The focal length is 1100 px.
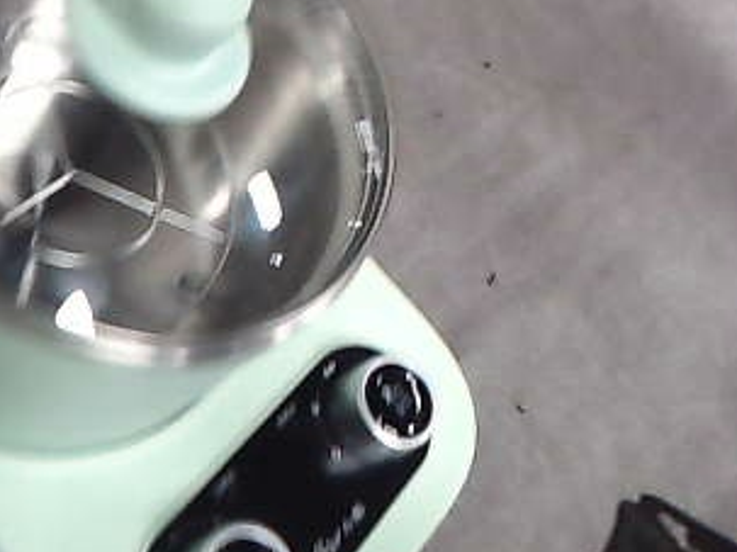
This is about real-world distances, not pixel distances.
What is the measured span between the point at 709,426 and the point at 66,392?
377mm

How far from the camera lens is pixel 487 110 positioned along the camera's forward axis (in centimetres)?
57.2

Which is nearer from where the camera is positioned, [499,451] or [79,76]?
[79,76]

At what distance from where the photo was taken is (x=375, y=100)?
324 millimetres

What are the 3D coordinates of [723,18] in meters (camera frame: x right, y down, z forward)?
(0.219, -0.160, 0.717)

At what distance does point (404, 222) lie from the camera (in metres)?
0.51

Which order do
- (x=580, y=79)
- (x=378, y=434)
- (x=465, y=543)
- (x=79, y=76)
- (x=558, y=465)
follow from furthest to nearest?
(x=580, y=79) → (x=558, y=465) → (x=465, y=543) → (x=378, y=434) → (x=79, y=76)

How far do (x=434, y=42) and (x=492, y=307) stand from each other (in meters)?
0.15

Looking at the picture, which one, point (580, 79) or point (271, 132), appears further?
point (580, 79)

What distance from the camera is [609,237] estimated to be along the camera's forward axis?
57.9 cm

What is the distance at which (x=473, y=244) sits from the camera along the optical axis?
0.53 metres

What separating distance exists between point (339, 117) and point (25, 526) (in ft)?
0.49

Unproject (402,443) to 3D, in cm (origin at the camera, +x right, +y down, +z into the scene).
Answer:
(1.1, 5.6, 36.9)

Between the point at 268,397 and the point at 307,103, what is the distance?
0.335 feet

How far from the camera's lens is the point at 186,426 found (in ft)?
1.14

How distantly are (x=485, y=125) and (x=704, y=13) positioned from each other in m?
0.22

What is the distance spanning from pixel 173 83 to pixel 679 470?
14.29 inches

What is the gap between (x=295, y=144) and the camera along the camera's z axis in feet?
1.07

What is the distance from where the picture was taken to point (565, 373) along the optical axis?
0.53m

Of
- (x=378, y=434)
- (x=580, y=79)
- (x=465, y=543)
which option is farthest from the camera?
(x=580, y=79)

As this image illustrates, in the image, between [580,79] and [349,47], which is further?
[580,79]

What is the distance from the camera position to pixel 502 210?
21.56 inches

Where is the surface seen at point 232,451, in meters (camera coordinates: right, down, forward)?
(-0.044, 0.057, 0.354)
